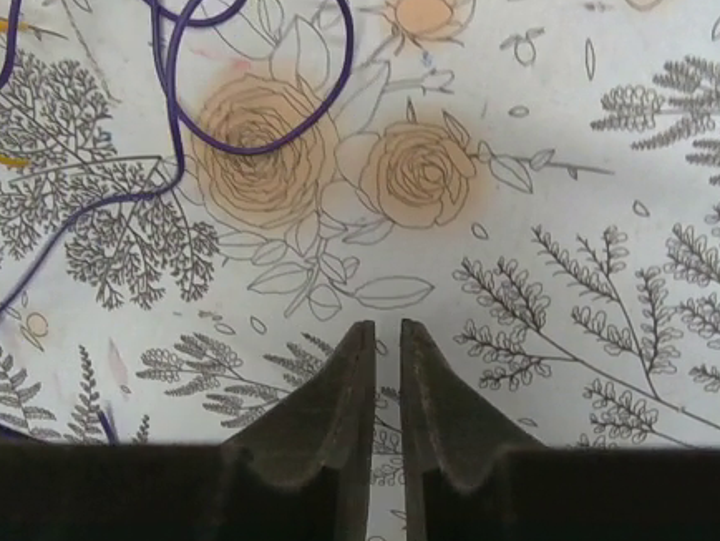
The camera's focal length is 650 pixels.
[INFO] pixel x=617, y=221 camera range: 148 mm
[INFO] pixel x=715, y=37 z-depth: 134 mm
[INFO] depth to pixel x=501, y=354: 163 mm
